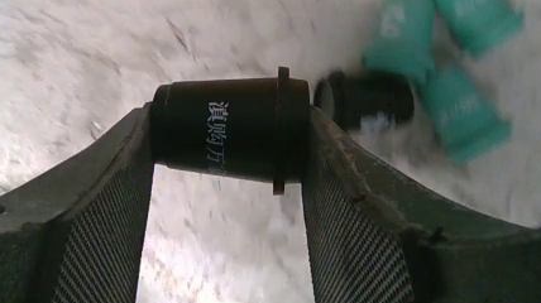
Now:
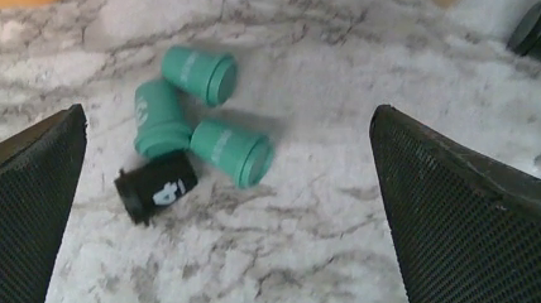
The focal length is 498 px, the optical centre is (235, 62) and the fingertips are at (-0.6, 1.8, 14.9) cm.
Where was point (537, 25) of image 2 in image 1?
out of view
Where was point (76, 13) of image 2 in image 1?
out of view
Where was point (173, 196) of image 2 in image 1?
[378, 130]
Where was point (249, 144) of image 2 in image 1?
[488, 122]
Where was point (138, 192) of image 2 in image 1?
[343, 104]
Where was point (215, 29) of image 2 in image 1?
out of view
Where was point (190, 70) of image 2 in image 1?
[474, 7]
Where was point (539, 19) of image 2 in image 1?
out of view
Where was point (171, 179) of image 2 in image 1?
[385, 111]
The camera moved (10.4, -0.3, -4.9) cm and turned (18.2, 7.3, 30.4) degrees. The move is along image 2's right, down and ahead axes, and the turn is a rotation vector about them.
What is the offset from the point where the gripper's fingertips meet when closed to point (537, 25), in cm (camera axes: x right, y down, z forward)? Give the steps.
Same point in image 1: out of view, so can't triangulate
Estimated depth ≈ 30.3 cm
Right of the camera ≈ 18.6 cm
Down from the camera ≈ -2.2 cm
From the fingertips = (right, down, depth) − fingertips = (18.6, -2.2, 30.3) − (-0.6, 1.8, 14.9) = (19.2, -4.0, 15.4) cm
Between the fingers? no
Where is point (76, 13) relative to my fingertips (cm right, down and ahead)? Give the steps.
Same point in image 1: out of view, so can't triangulate
Estimated depth ≈ 35.9 cm
Right of the camera = (x − centre x) × depth / focal length = (76 − 235) × 35.9 / 498 = -11.5 cm
Down from the camera = (y − centre y) × depth / focal length = (13 − 62) × 35.9 / 498 = -3.5 cm
From the fingertips = (right, down, depth) − fingertips = (-11.5, -3.5, 35.9) − (-0.6, 1.8, 14.9) = (-10.9, -5.3, 21.0) cm
Between the fingers? no
